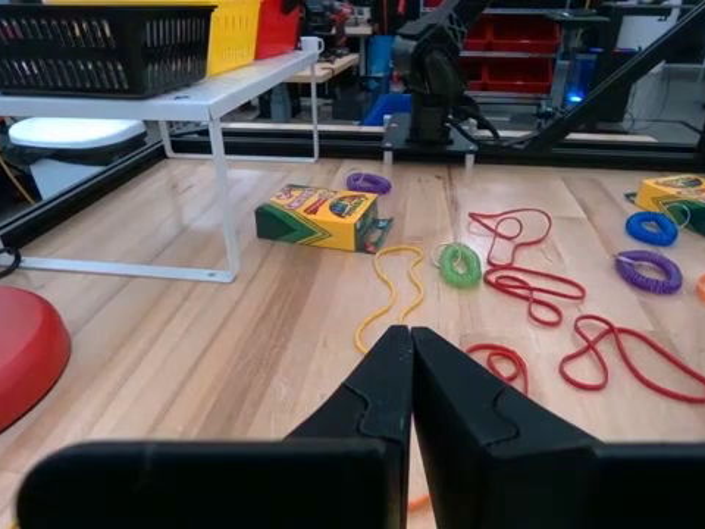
**How far is the spot at [171, 62] from me, looking through this camera?
(1) 708 mm (2) 326 mm**
2

**how far away is the spot at [580, 168] from the camera in this shot
(1) 337 mm (2) 616 mm (3) 101 mm (4) 184 mm**
2

**For this photo, is the spot at [6, 109] or the spot at [486, 36] closer to the camera?
(1) the spot at [6, 109] (2) the spot at [486, 36]**
1

**What's the as-the-crow-flies distance from the spot at [704, 190] to the spot at [171, 62]?
(1) 504 mm (2) 332 mm (3) 765 mm**
1

**checking depth order, the spot at [306, 371] or the spot at [704, 190] nearer the camera?
(1) the spot at [306, 371] (2) the spot at [704, 190]**
1

**What depth does the camera see the spot at [18, 172] at?
(1) 1068 mm (2) 2077 mm**
2

